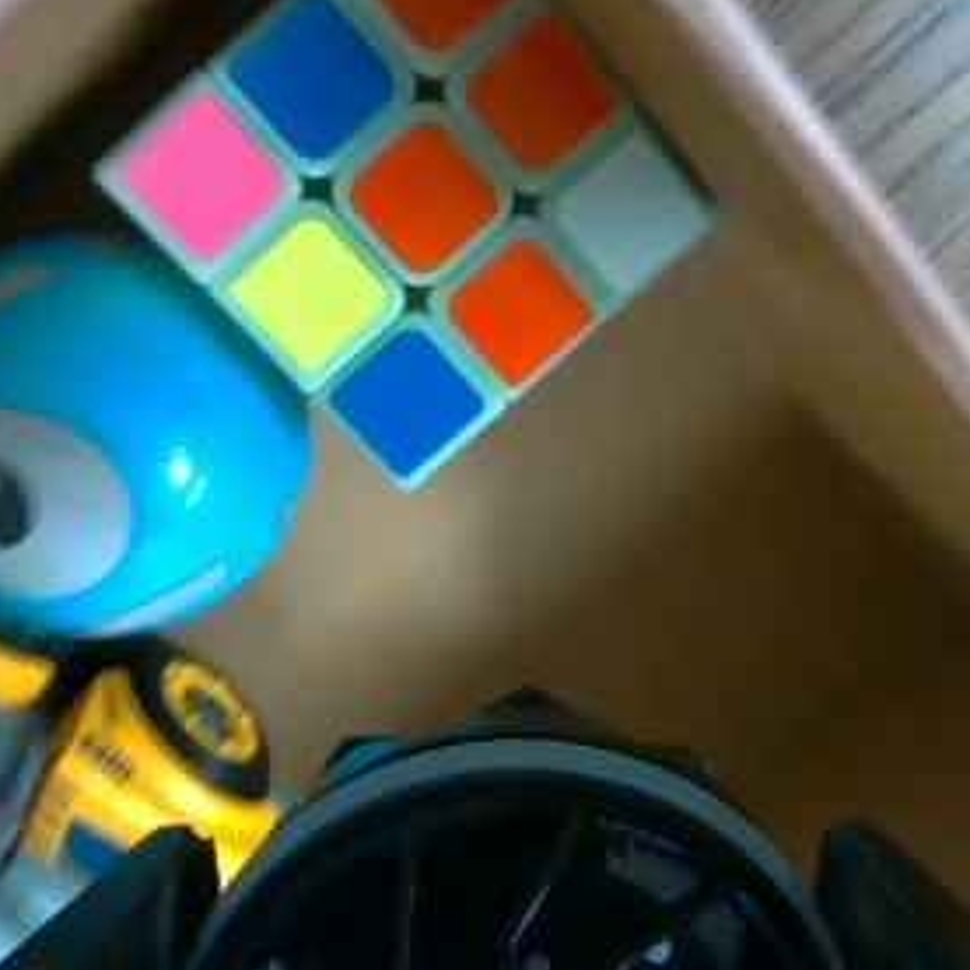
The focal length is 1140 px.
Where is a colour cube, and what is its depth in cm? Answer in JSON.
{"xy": [407, 183], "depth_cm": 14.4}
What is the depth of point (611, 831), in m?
0.08
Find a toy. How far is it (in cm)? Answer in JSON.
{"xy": [89, 425], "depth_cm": 14.5}
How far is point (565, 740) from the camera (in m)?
0.09
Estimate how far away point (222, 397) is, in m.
0.15
